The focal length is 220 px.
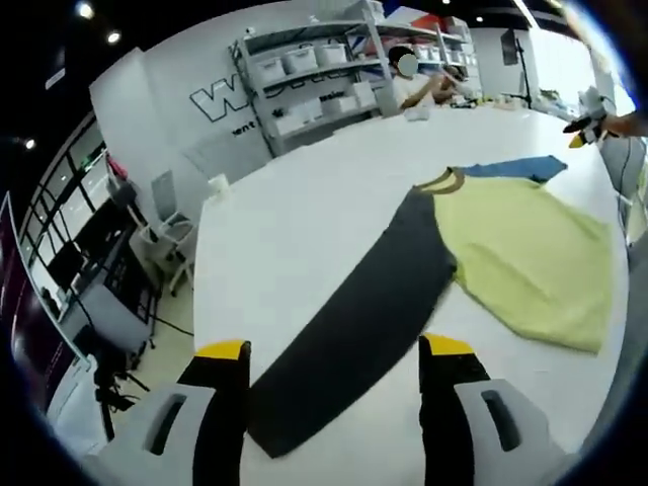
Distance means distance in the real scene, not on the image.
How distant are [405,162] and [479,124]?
0.60m

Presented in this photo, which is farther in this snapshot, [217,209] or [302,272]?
[217,209]

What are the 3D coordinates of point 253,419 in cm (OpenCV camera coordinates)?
(-8.0, 19.0, 16.0)

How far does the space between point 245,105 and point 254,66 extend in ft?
2.12

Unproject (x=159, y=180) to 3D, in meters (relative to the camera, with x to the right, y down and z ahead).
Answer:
(-1.516, -0.550, 1.434)

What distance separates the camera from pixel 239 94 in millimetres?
1860

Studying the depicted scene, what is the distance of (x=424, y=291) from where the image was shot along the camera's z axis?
0.23 metres

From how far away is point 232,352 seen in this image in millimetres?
87

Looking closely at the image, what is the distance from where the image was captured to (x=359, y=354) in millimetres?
197

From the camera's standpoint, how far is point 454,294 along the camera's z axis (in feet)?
0.70

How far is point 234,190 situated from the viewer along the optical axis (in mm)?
755

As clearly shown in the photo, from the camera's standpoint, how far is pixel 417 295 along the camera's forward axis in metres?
0.23

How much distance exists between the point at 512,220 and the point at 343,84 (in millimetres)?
2964

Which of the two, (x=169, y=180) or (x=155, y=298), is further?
(x=155, y=298)

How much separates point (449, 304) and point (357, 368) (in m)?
0.12

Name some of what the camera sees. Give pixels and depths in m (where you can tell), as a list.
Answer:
- garment (506, 253): 0.219 m
- yellow shirt (527, 259)
- white counter (305, 212): 0.451 m

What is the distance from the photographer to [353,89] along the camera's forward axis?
197.8 centimetres

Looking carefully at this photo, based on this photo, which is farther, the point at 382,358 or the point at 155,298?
the point at 155,298
